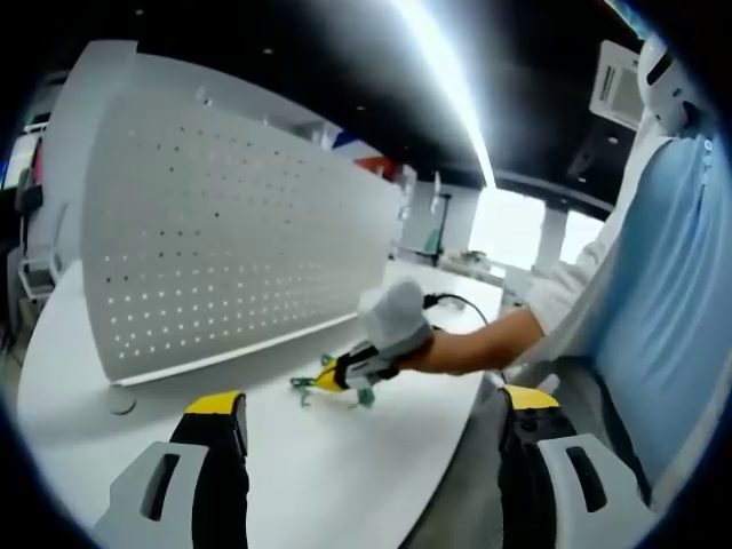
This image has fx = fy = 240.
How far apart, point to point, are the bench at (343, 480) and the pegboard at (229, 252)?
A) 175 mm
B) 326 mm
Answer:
B
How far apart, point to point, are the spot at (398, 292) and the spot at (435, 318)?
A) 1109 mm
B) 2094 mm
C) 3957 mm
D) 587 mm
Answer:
D
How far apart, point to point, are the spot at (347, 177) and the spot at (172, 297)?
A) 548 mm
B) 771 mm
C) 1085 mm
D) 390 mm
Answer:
D
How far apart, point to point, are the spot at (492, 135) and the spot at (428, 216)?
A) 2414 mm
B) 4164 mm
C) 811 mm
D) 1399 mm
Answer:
A
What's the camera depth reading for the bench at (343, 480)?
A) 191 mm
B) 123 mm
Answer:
A
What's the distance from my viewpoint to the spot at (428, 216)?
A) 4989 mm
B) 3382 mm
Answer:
A
